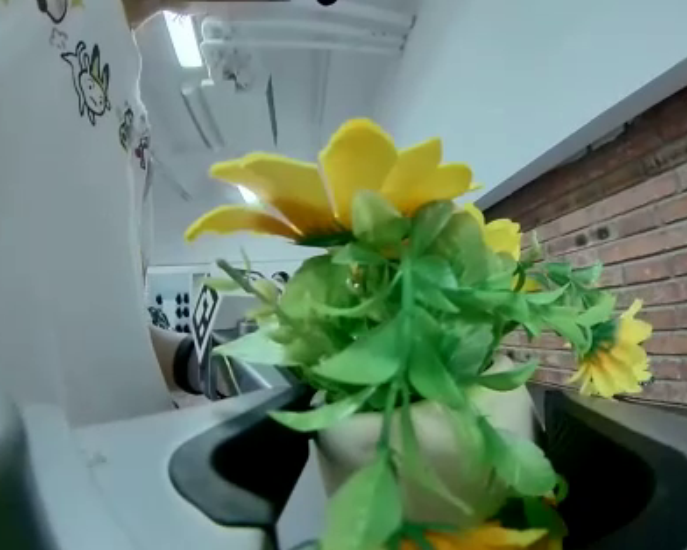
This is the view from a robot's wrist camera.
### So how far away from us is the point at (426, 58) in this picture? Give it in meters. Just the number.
1.07

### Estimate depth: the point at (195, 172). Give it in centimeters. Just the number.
378

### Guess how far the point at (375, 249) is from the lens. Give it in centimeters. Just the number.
9

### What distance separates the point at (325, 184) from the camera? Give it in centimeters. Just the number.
9

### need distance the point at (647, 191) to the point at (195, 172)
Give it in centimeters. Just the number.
469

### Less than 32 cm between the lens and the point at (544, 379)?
No

